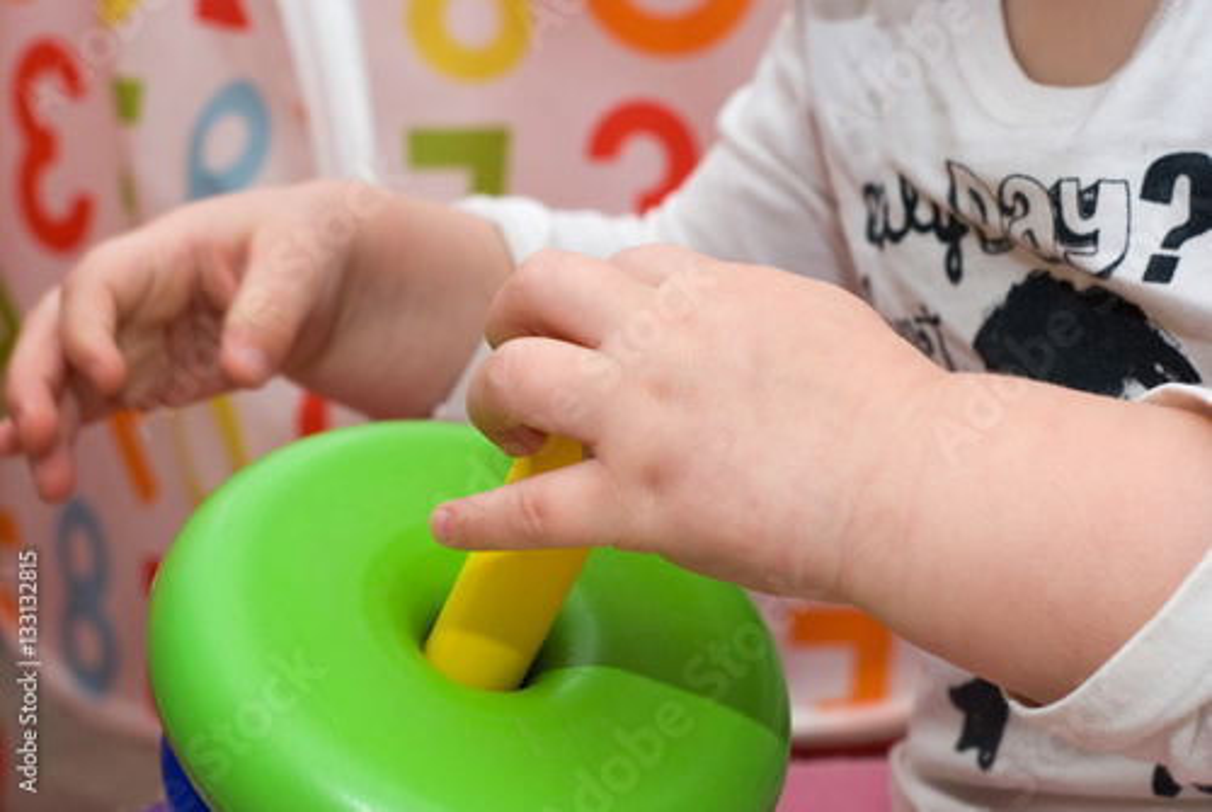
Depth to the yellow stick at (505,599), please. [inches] 14.0 in
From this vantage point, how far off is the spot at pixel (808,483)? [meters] 0.328 m
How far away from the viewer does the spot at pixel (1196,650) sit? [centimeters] 31.4 cm
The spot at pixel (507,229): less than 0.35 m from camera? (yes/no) no
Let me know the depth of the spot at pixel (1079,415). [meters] 0.331 m
